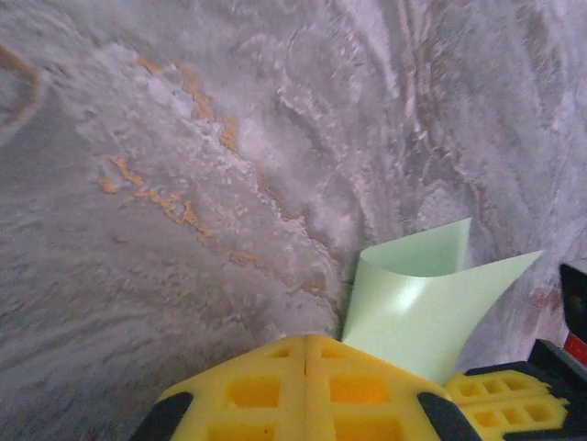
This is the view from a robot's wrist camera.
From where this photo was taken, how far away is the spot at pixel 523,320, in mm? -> ~296 millimeters
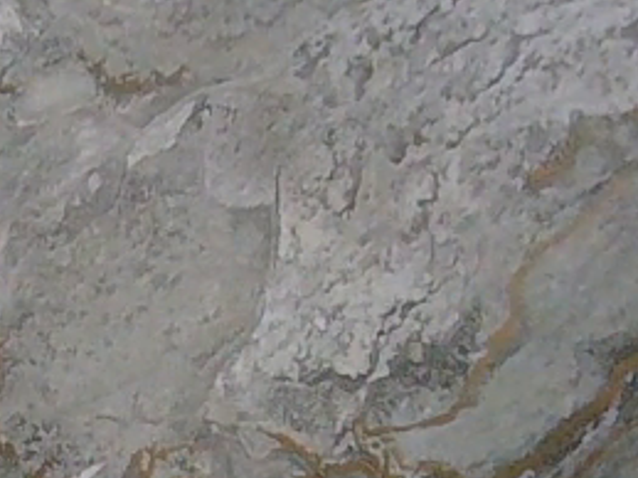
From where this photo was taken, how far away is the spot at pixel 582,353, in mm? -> ~129 millimeters
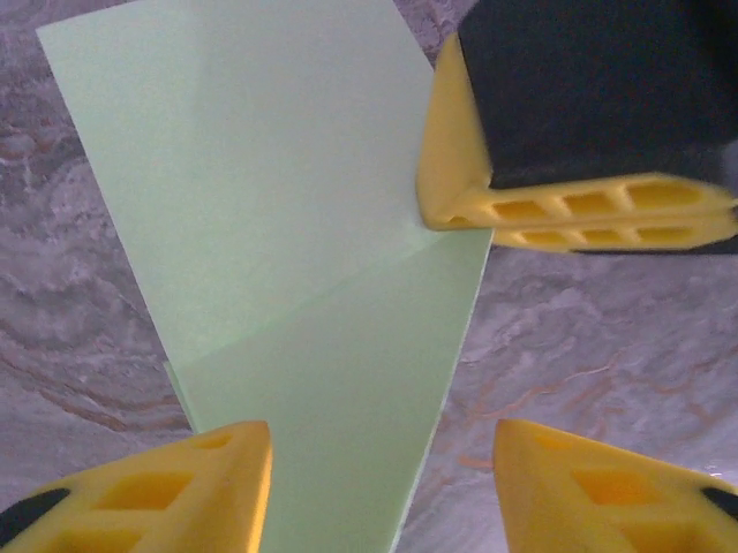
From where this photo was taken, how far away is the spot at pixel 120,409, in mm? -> ~147 millimeters
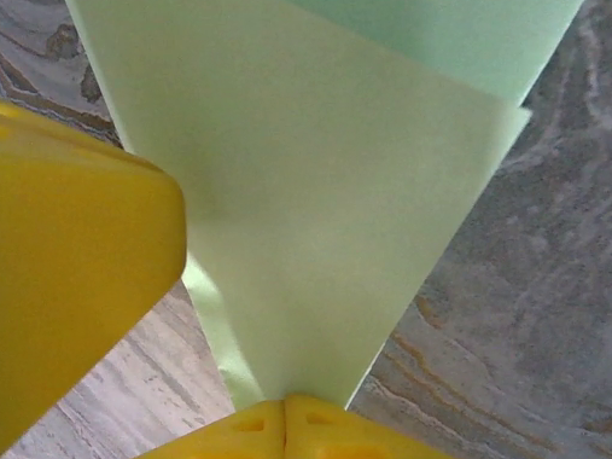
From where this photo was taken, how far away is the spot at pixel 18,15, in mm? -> ~98 millimeters
